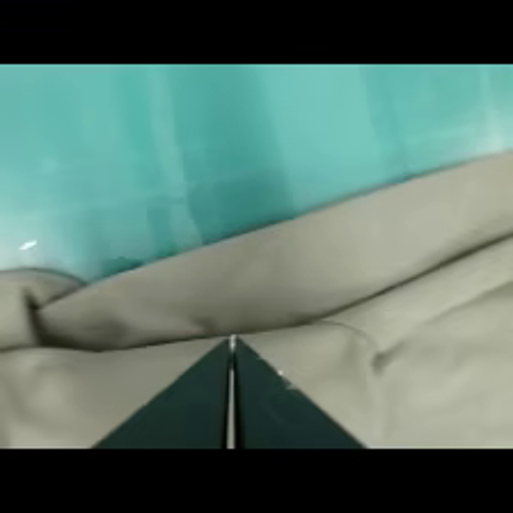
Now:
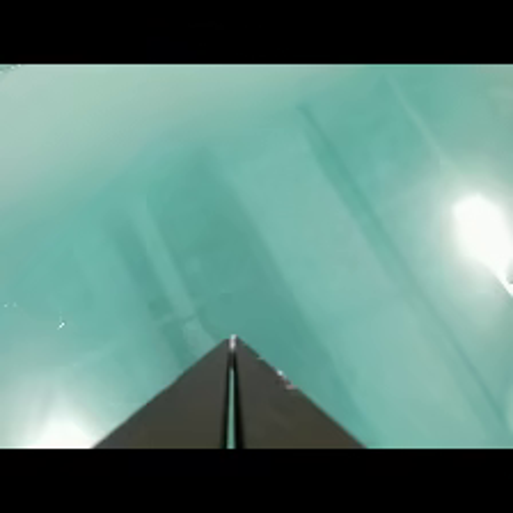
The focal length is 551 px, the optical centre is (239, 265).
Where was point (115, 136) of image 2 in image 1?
out of view
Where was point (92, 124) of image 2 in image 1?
out of view
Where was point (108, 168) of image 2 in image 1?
out of view
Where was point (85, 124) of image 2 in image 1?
out of view
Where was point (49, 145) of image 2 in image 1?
out of view
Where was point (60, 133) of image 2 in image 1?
out of view
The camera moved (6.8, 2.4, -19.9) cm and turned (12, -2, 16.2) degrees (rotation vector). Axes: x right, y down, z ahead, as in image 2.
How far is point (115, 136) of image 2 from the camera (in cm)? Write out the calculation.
In image 1: out of view, so can't triangulate
Depth ≈ 55.9 cm
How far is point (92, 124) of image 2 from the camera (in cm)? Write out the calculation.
In image 1: out of view, so can't triangulate
Depth ≈ 56.1 cm
